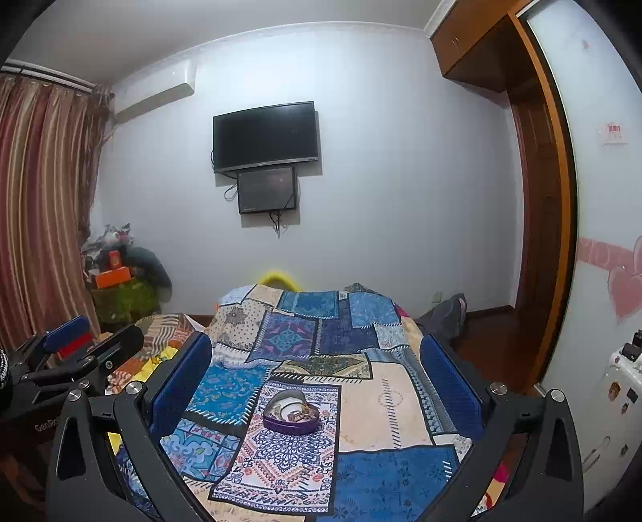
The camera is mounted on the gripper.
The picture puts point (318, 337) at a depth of 0.82 metres.
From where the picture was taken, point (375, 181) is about 1.57 metres away.
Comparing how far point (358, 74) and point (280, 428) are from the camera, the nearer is point (280, 428).
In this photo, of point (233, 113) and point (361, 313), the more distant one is point (233, 113).
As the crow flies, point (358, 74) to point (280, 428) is 1.99 metres.
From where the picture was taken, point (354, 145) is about 1.52 metres away.
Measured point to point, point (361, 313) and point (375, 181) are 1.01 metres apart.
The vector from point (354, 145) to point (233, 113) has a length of 0.87 metres.
